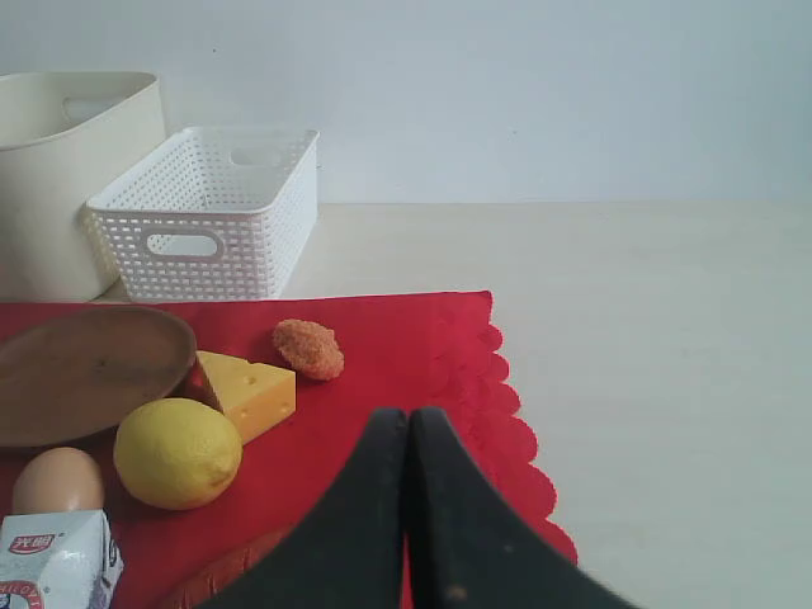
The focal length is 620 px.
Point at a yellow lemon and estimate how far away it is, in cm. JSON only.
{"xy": [179, 451], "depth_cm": 31.2}
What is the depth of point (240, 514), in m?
0.333
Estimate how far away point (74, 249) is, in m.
0.494
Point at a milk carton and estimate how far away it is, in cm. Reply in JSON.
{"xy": [60, 561], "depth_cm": 26.0}
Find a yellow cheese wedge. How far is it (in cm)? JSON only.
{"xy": [255, 393], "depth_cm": 37.1}
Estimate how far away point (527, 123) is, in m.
0.644
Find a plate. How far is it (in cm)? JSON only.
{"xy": [83, 368], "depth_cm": 43.4}
